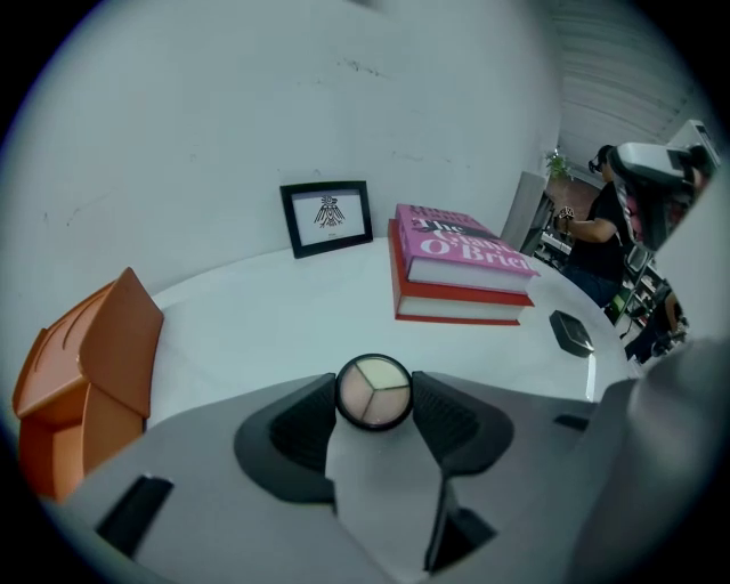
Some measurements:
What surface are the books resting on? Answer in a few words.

A white tabletop

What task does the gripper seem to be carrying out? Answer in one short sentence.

The gripper is holding a small round makeup palette, seemingly to move it somewhere.

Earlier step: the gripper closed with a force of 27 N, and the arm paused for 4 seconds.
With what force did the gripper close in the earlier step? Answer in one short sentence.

The gripper closed with a force of 27 N.

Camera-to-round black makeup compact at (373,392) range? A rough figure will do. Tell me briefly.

About 10 centimeters.

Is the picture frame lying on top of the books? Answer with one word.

No

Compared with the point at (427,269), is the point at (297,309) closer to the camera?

no

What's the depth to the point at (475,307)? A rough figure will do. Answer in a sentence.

Its depth is about 17 centimeters.

